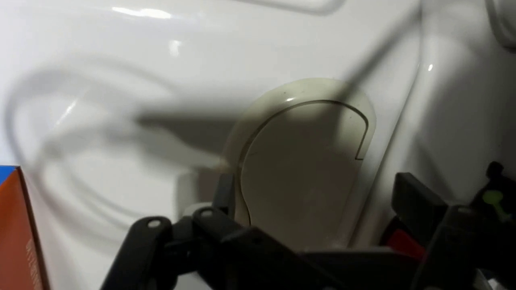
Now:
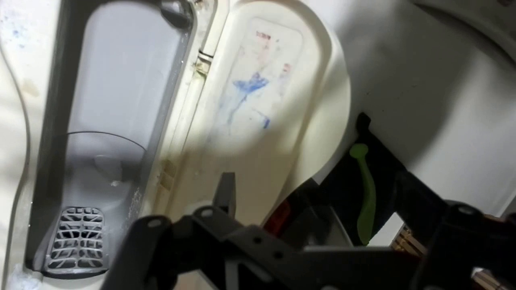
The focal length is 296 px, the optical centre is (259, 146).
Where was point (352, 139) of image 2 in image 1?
[482, 185]
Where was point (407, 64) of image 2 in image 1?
out of view
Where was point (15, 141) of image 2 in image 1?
hidden
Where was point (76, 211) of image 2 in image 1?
hidden
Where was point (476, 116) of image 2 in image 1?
out of view
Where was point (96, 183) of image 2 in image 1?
hidden
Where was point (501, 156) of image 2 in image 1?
out of view
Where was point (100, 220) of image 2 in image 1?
hidden
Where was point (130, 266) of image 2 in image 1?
on the gripper
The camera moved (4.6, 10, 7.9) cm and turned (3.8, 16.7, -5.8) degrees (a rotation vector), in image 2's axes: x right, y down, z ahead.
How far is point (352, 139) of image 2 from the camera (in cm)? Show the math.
In image 1: (482, 185)
Lens distortion: small
Without the rotation = (482, 185) rotated by (-3.8, -16.7, 5.8) degrees = (365, 213)
Shift in y = 213 − 139 = 74 px
Pixels from centre = 213 − 146 = 67 px
Depth = (focal length × move down − pixels from centre × move ahead) ÷ shift = (296 × 10 − 67 × 7.9) ÷ 74 = (2960 − 529.3) ÷ 74 = 2430.7 ÷ 74 = 32.8 cm
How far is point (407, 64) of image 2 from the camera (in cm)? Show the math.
In image 1: out of view, so can't triangulate
Depth by eye ≈ 31.7 cm
